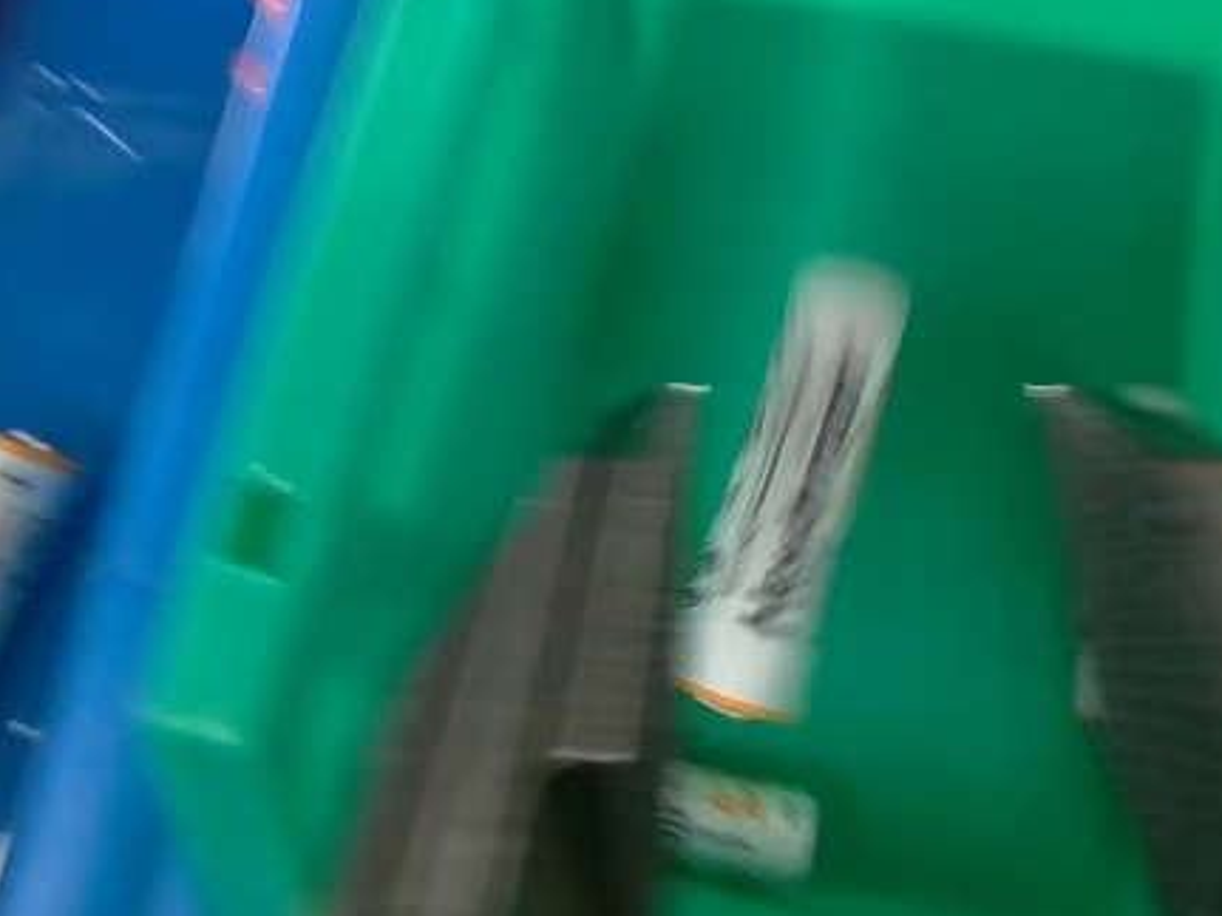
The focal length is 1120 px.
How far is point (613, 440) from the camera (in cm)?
7.8
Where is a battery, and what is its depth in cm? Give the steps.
Pixel: (795, 480)
Opposite edges: (732, 471), (855, 505)
Span in the image = √((855 - 732)² + (505 - 471)²) = 128 px
True span ≈ 2.1 cm
Distance = focal length · true span / span in the image = 1120 · 2.1 / 128 = 18.4 cm
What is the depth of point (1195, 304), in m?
0.21
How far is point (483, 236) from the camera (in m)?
0.14
